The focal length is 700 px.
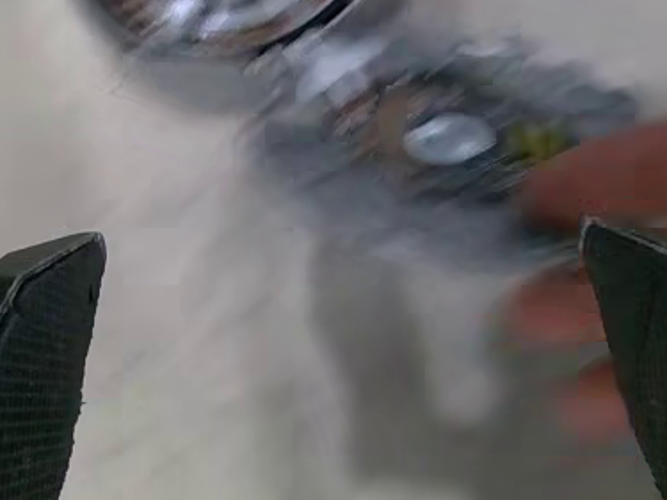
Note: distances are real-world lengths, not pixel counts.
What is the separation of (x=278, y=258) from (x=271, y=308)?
0.013 metres

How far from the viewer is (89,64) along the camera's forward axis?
0.676 ft

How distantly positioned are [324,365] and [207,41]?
0.096 meters

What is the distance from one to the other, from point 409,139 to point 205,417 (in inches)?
3.21

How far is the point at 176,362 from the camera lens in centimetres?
17.3

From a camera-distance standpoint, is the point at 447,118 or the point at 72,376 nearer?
the point at 72,376

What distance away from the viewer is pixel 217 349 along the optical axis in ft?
0.569

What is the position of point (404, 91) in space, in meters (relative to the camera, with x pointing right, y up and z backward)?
(0.017, 0.038, -0.167)

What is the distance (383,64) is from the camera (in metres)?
0.173

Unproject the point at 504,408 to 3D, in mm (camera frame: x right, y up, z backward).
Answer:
(38, -36, -164)

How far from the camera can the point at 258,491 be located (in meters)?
0.163

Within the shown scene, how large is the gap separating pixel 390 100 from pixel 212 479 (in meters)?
0.098

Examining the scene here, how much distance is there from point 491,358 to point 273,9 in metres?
0.110

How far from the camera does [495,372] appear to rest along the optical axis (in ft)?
0.546

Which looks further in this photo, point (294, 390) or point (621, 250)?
point (294, 390)

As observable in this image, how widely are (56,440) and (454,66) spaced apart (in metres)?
0.126

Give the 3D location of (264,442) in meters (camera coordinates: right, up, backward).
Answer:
(-0.016, -0.045, -0.167)

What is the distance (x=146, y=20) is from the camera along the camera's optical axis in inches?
7.62

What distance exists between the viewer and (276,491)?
16.3cm

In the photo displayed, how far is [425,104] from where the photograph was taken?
164 millimetres
